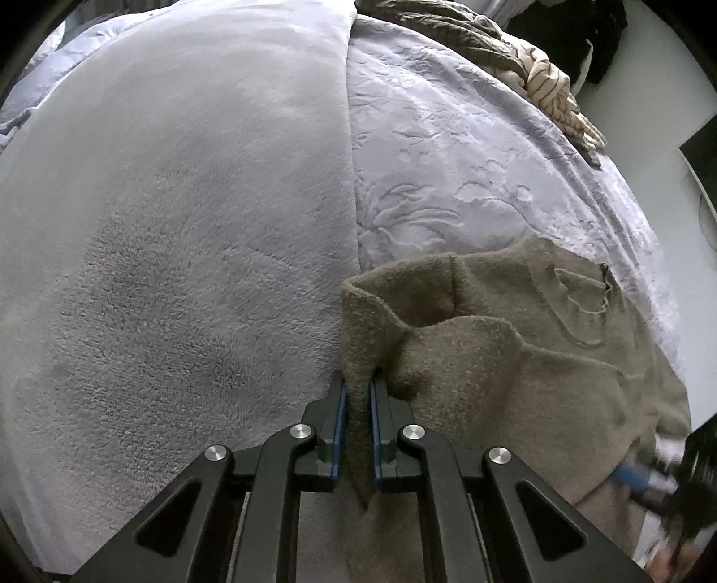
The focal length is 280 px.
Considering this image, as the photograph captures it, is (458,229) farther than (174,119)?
Yes

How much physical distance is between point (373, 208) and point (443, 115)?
177 millimetres

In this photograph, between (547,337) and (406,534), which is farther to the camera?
(547,337)

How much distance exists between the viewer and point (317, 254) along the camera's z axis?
0.143 metres

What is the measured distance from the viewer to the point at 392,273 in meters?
0.135

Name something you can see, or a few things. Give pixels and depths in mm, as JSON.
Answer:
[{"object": "pale embossed quilt", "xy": [448, 157], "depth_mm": 211}, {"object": "grey fleece blanket", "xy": [179, 224], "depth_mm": 109}, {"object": "small olive-brown knit sweater", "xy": [516, 359], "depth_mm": 145}]

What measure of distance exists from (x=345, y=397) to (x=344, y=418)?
1.2 cm

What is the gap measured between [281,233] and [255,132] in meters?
0.074

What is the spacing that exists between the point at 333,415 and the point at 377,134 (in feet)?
0.679

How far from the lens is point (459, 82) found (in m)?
0.264

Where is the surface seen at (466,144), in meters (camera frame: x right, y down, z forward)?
(0.106, -0.160, 0.226)

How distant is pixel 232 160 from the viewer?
0.420ft

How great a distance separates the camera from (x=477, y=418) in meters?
0.124

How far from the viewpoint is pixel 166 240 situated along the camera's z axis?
0.105 m

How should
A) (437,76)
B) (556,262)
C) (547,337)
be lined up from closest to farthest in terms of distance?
(547,337)
(556,262)
(437,76)

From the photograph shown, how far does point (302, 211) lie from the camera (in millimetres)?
143

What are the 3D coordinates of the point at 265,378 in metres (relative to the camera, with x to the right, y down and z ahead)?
(-0.042, 0.033, 0.118)

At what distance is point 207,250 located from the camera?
0.375 ft
